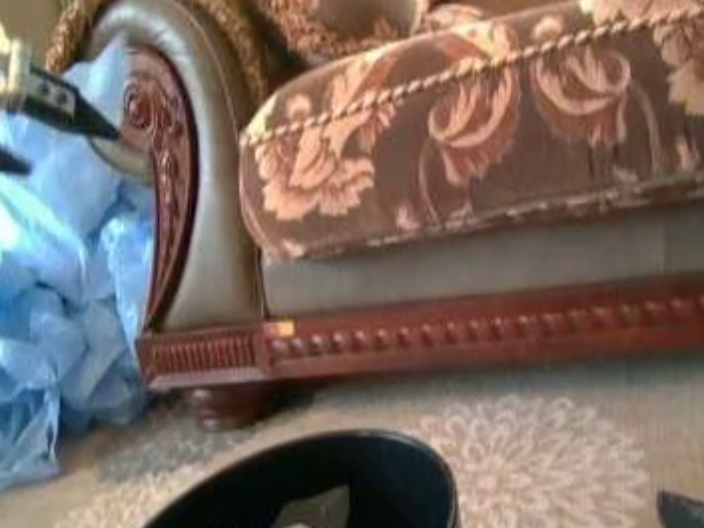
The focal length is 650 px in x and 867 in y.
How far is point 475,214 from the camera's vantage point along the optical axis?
912 mm

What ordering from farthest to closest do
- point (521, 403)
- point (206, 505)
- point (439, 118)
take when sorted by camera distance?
point (521, 403), point (439, 118), point (206, 505)

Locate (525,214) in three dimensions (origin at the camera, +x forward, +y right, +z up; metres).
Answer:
(0.890, 0.244, 0.053)

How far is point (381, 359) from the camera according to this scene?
1.09m

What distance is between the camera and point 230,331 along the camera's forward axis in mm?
1184

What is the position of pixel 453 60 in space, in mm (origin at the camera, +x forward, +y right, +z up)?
(921, 146, 217)

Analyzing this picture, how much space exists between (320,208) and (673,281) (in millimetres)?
535

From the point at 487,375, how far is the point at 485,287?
204mm

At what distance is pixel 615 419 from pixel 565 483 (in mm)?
155

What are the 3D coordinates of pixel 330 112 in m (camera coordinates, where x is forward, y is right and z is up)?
(0.984, -0.029, 0.167)

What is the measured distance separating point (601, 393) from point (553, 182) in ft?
1.06

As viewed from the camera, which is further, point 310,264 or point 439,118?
point 310,264

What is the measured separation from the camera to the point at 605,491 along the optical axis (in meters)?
0.81

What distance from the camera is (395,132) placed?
0.94 metres

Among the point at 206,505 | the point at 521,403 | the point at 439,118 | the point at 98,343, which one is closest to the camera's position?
the point at 206,505

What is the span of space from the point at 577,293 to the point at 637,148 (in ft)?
0.69

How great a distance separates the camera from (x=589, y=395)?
102.1cm

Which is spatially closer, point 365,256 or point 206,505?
point 206,505

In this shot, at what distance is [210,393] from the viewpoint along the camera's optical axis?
1.25 metres

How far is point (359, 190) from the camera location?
0.97 metres

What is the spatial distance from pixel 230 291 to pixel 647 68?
0.73 metres

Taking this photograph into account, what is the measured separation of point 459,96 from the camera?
2.965 ft

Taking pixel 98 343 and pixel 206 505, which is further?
pixel 98 343
